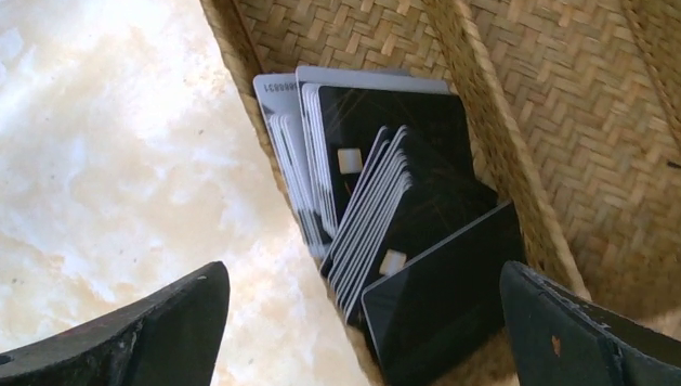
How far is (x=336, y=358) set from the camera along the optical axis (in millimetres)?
232

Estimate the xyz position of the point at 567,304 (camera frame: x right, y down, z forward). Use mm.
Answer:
(52, 25, 102)

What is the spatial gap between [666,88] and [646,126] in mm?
19

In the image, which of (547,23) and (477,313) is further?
(547,23)

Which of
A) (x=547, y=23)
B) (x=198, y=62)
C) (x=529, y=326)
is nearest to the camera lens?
(x=529, y=326)

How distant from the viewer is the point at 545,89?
8.58 inches

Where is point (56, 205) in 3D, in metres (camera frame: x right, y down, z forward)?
(-0.144, 0.007, 0.248)

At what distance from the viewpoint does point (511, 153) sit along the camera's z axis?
6.78 inches

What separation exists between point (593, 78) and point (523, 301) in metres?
0.144

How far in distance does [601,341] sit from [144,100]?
22.9 cm

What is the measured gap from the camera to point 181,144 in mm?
241

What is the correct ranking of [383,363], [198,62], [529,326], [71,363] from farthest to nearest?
[198,62] → [383,363] → [529,326] → [71,363]

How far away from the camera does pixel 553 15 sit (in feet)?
0.714

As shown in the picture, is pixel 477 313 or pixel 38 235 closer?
pixel 477 313

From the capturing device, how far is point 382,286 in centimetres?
17.0

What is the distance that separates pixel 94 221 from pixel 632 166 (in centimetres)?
26.7

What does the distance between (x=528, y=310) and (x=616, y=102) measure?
5.75 inches

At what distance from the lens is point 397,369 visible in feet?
0.567

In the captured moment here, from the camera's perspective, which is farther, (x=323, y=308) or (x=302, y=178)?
(x=323, y=308)

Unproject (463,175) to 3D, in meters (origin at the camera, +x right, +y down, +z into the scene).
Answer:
(0.054, -0.008, 0.202)

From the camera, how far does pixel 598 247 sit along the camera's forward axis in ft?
0.704

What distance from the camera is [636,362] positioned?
0.071 metres

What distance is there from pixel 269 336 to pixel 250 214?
0.203ft
